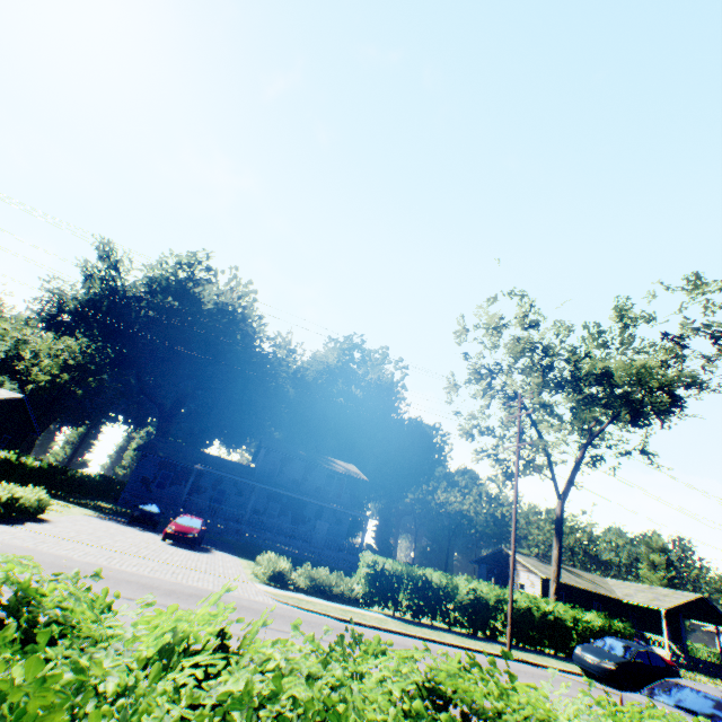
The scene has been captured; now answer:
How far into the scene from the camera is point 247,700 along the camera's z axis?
125 centimetres

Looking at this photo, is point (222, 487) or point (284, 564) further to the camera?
point (222, 487)

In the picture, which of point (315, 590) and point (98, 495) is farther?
point (98, 495)

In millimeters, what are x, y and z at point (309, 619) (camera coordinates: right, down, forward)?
(-1634, 8242, 11492)

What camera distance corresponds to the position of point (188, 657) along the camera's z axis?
1.75 metres

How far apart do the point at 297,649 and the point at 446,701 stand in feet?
3.28

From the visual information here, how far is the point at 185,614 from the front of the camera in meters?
1.92

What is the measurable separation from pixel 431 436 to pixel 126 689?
57.6 metres

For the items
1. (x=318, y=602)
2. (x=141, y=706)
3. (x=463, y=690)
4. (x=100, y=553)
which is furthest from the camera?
(x=318, y=602)

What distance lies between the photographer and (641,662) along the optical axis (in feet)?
48.9

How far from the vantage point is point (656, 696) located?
7109 millimetres

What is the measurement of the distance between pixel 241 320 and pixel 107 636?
5267 centimetres

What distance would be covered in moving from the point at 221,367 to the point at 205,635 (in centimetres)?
5428

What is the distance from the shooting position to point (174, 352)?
141 ft

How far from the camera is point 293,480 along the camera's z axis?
35656 millimetres

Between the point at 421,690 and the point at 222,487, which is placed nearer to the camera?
the point at 421,690

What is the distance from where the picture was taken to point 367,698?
1.59 meters

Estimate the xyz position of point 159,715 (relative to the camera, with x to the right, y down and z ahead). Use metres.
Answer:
(-0.60, 1.06, 1.08)

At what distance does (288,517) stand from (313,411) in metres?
28.4

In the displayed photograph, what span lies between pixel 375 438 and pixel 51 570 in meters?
57.1

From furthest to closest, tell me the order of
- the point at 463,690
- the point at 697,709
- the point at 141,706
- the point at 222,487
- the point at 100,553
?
the point at 222,487 > the point at 100,553 > the point at 697,709 > the point at 463,690 > the point at 141,706

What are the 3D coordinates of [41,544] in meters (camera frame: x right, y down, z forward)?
(-10.18, 5.84, 11.49)

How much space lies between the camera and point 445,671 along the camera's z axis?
2.19 metres
